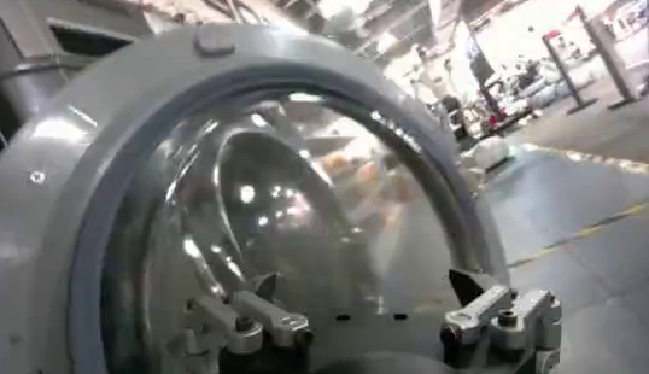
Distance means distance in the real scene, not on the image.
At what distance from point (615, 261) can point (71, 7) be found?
147.9 centimetres

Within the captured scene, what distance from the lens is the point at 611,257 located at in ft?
4.03

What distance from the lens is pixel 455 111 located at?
3.95m

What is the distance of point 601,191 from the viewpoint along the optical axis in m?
1.81

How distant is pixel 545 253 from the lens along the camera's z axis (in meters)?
1.54

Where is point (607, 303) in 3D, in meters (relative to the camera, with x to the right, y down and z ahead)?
(0.770, 0.317, 1.029)

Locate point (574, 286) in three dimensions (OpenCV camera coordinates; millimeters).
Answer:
(791, 314, 1203)

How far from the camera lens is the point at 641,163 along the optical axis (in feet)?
5.96

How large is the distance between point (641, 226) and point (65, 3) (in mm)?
1655

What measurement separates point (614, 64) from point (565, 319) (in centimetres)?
300.6

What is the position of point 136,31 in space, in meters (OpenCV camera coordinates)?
(-0.253, -0.210, 0.553)

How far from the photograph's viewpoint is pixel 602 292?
3.569ft

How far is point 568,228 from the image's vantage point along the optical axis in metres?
1.64

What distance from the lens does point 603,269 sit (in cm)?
119.3

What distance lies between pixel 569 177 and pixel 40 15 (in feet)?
8.41

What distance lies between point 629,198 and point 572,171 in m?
0.90

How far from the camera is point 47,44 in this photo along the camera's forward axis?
1.438 feet

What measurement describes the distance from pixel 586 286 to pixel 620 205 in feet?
1.98
